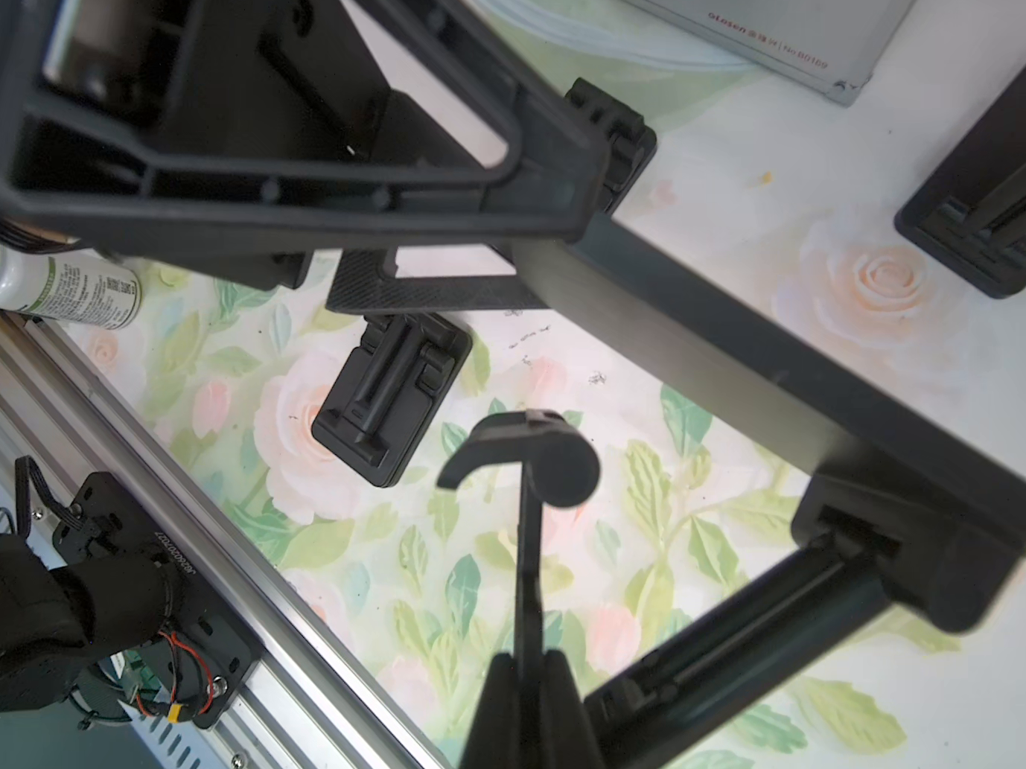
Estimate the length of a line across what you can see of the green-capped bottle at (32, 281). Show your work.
Real size ≈ 3.9 cm
Edges: (25, 314), (38, 255)
Size in pixels = √((38 − 25)² + (314 − 255)²) = 60 px
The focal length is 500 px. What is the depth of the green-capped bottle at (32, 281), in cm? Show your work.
Distance from the camera = focal length × real size ÷ size in pixels = 500 × 3.9 ÷ 60 = 32.5 cm
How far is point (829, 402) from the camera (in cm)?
8.2
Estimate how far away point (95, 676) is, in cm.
36.2
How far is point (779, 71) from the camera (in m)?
0.30
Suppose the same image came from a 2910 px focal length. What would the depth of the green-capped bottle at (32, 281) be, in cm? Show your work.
Distance from the camera = focal length × real size ÷ size in pixels = 2910 × 3.9 ÷ 60 = 189.2 cm
